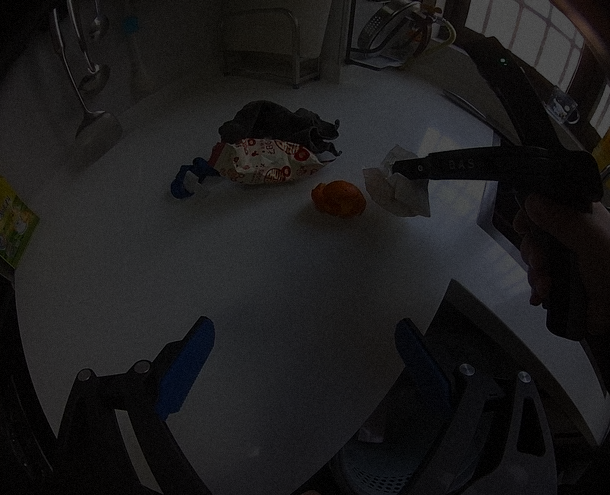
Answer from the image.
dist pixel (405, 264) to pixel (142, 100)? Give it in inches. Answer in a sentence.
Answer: From pixel (405, 264) to pixel (142, 100) it is 21.2 inches.
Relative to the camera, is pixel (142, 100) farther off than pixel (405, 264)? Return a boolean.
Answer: true
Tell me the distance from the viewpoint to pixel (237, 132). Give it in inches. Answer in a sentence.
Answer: Pixel (237, 132) is at a depth of 8.0 inches.
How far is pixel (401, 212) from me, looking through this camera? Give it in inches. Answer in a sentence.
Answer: The camera depth at pixel (401, 212) is 7.8 inches.
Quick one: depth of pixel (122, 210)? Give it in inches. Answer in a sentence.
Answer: The distance between the lens and pixel (122, 210) is 8.9 inches.
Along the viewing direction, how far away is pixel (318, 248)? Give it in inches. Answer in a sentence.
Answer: The camera is separated from pixel (318, 248) by 8.2 inches.
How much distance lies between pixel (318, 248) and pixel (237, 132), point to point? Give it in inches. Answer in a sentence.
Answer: The distance of pixel (318, 248) from pixel (237, 132) is about 5.5 inches.
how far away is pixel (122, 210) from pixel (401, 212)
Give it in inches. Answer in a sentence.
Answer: The estimated distance from pixel (122, 210) to pixel (401, 212) is 12.6 inches.
